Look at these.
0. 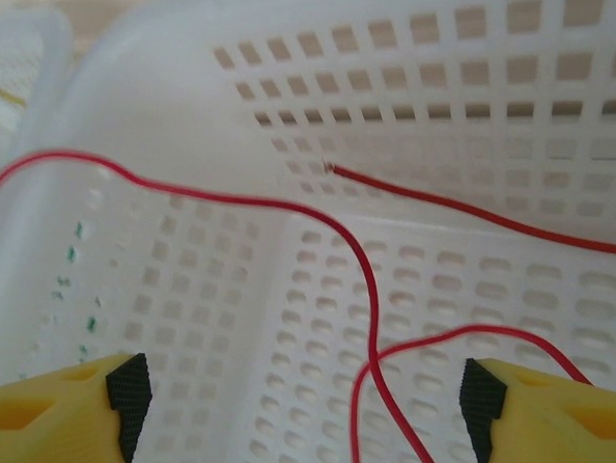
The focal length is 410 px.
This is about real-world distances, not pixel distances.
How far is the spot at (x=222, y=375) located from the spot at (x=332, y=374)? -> 50 mm
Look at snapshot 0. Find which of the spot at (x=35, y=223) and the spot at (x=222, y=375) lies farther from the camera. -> the spot at (x=222, y=375)
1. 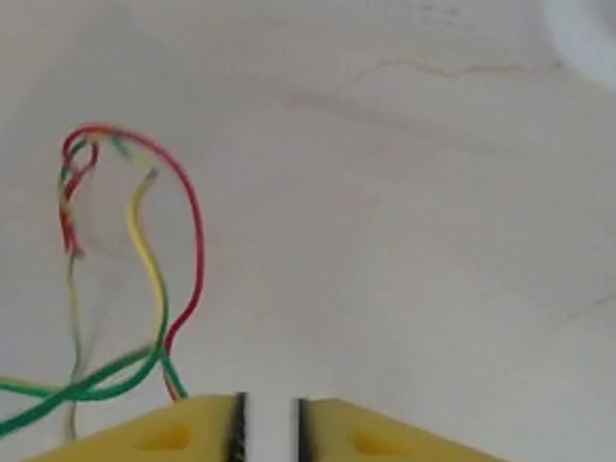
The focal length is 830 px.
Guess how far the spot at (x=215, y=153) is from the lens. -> 419 mm
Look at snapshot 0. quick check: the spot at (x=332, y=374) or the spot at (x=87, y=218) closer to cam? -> the spot at (x=87, y=218)
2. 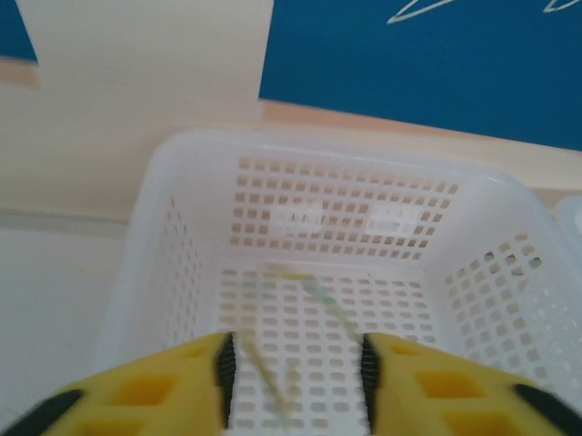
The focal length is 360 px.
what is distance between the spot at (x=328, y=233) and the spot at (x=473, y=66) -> 148 mm
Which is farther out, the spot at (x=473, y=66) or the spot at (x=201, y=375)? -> the spot at (x=473, y=66)
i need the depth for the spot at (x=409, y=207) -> 273 mm
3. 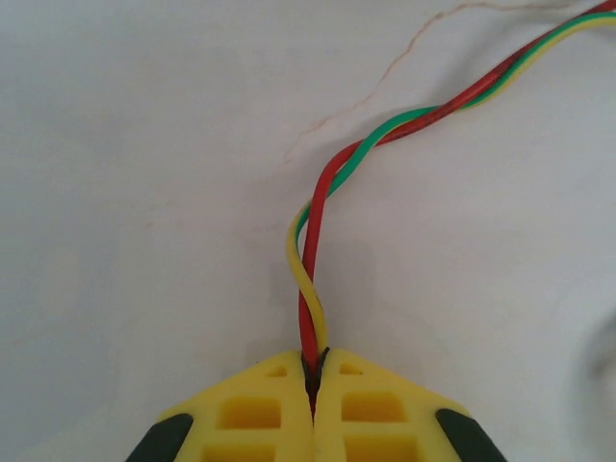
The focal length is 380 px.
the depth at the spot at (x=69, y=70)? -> 113 mm
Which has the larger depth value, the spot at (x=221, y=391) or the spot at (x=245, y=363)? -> the spot at (x=245, y=363)
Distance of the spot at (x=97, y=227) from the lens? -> 107 mm
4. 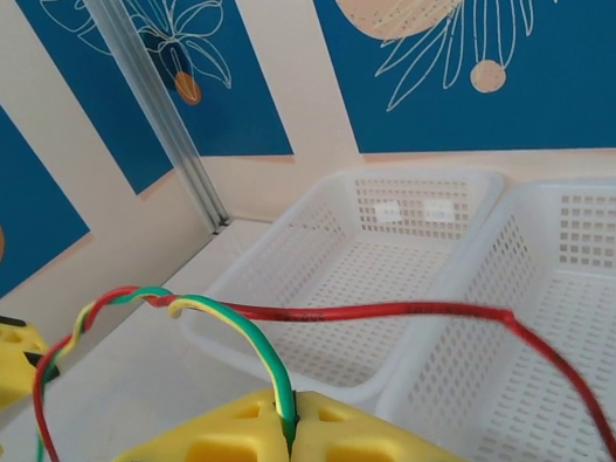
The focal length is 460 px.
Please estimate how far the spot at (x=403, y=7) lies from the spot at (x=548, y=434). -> 436 mm
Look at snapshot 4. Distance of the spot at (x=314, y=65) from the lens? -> 614 mm
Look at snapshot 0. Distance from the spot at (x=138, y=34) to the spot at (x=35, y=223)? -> 69 mm
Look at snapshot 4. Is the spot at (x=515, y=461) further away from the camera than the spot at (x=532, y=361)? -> no
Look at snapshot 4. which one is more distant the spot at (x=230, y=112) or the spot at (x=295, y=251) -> the spot at (x=230, y=112)
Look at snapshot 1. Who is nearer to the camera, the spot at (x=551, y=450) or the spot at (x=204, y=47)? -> the spot at (x=551, y=450)
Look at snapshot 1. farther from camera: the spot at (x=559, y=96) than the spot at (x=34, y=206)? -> no
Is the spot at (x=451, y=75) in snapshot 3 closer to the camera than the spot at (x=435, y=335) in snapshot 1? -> yes
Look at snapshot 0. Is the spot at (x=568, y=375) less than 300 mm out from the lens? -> yes
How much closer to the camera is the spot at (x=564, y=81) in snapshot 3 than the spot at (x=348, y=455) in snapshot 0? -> 47 mm
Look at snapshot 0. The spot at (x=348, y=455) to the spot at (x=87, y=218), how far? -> 128 mm
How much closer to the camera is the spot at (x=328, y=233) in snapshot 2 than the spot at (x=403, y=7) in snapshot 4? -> 220 mm
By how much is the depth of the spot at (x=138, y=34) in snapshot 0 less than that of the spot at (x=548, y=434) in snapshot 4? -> 251 mm
